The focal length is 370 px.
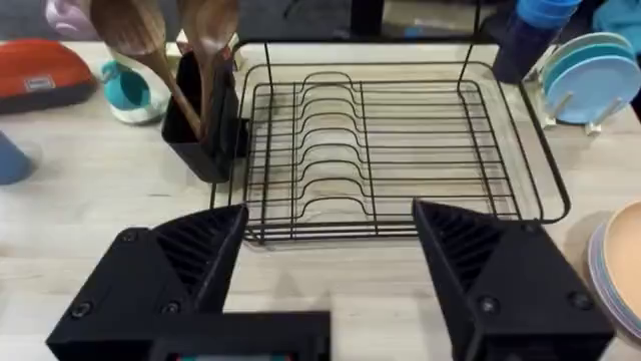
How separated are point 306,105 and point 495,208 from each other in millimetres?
316

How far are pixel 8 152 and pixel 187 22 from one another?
1.049 feet

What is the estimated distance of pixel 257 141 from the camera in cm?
55.0

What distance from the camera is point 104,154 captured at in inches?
21.36

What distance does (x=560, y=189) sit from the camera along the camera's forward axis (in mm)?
428

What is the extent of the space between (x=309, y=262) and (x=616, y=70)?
18.89 inches

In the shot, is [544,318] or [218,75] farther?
[218,75]

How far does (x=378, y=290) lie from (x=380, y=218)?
9.5cm

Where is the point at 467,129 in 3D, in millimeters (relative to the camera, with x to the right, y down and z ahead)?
(219, -70, 565)

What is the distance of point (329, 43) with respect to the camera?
652 mm

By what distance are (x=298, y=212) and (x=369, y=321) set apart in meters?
0.16

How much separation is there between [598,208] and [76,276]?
2.255 feet

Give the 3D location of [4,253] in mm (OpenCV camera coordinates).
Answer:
(-410, 100, 468)

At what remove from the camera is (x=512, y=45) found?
554 millimetres

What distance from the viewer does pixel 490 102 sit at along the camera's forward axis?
0.59 metres

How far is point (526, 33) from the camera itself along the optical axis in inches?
20.59

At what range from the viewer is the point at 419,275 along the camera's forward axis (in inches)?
17.91

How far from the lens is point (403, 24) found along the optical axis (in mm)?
1767

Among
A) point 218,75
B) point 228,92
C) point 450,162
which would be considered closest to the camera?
point 218,75

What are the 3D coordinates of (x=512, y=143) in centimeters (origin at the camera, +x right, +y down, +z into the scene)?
(28.3, -4.7, 55.3)

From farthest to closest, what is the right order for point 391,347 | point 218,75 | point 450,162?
point 450,162
point 218,75
point 391,347

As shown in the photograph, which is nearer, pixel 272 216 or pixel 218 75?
pixel 218 75
